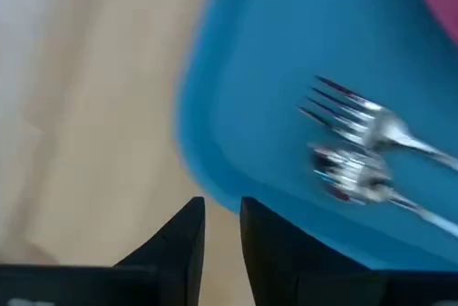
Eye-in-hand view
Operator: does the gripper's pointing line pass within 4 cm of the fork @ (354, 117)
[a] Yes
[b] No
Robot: b
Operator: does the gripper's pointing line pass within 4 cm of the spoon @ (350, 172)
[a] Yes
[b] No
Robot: b
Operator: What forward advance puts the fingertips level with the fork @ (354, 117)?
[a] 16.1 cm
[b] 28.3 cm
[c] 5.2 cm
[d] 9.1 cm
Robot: d
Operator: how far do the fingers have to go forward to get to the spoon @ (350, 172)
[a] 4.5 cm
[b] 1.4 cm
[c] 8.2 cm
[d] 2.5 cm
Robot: c
